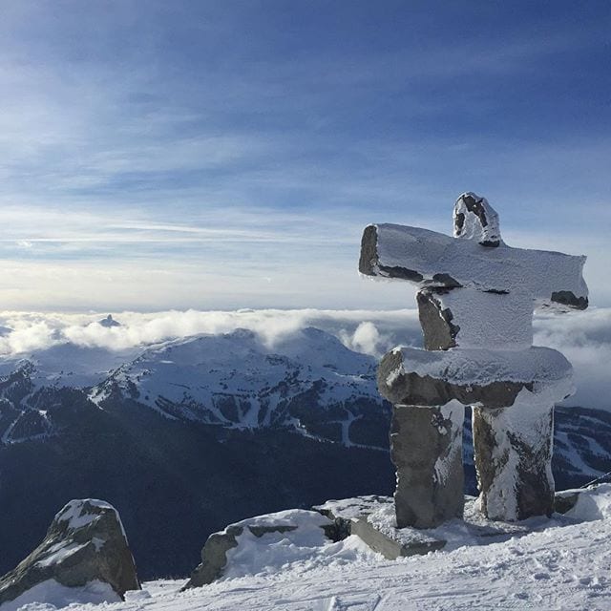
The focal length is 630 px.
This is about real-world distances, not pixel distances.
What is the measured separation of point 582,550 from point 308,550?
5469 millimetres

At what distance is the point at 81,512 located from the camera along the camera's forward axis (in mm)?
12016

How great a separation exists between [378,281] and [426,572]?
5188 millimetres

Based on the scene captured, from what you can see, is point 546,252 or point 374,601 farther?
point 546,252

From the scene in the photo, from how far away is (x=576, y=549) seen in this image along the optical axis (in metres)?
6.11

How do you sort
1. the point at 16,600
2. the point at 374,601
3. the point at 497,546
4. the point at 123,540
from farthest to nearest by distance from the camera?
the point at 123,540
the point at 16,600
the point at 497,546
the point at 374,601

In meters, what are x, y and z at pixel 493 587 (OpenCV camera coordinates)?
(1.55, 2.33, 5.23)

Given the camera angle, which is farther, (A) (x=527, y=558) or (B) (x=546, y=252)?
(B) (x=546, y=252)

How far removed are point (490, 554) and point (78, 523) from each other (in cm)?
813

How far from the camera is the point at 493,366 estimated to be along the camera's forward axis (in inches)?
399

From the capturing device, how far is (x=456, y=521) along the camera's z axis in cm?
1041

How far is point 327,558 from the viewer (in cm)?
997

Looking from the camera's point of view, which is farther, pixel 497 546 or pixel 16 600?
pixel 16 600

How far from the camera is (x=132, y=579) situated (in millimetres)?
11078

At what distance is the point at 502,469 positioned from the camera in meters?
10.8

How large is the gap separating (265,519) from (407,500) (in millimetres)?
2771

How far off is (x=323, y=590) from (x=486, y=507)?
19.8ft

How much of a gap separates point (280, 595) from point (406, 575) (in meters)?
1.19

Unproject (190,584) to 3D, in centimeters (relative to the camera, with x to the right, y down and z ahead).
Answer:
(-190, 461, 1045)

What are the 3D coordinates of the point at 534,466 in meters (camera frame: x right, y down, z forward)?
(3.86, 2.72, 10.70)

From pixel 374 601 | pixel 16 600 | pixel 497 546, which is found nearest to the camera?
pixel 374 601

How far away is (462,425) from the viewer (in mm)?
10664

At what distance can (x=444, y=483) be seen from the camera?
1038 centimetres
